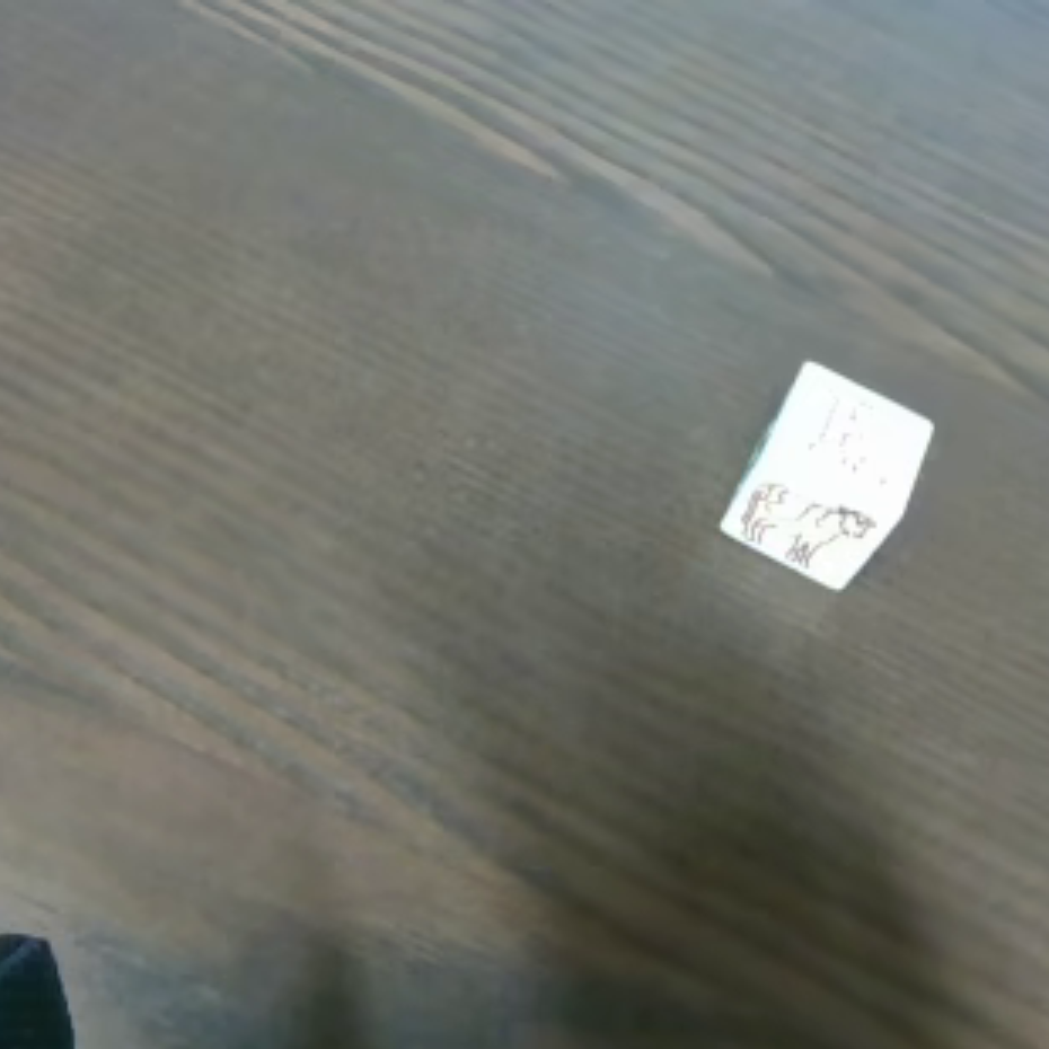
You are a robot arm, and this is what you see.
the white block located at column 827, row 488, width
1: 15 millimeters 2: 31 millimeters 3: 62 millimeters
2
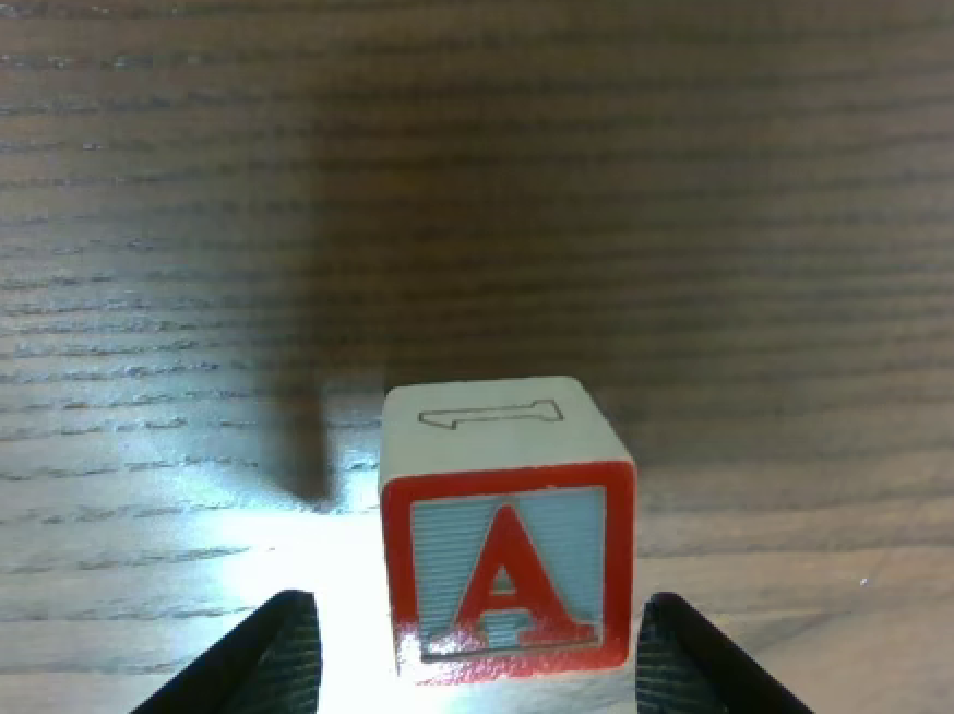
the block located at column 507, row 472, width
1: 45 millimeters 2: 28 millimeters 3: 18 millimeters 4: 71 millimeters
2
